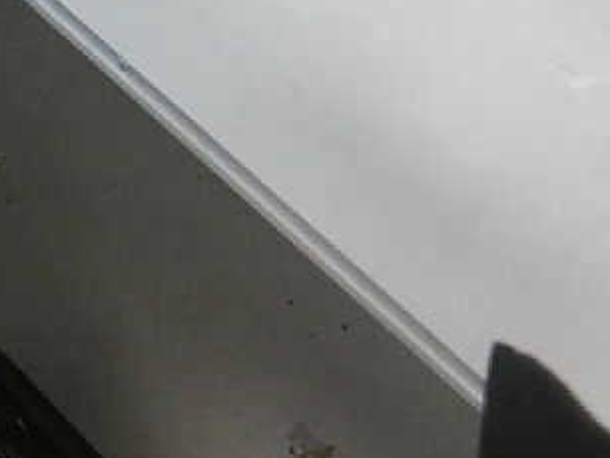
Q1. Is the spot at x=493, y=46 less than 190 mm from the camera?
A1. Nope.

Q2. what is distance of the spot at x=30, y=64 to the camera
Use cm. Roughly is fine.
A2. 119 cm.

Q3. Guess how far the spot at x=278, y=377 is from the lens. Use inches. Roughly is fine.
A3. 44 in.

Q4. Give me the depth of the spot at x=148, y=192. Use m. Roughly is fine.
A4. 1.16 m.

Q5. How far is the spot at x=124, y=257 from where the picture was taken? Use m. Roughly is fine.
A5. 1.14 m.

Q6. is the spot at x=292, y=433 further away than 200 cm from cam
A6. Nope.

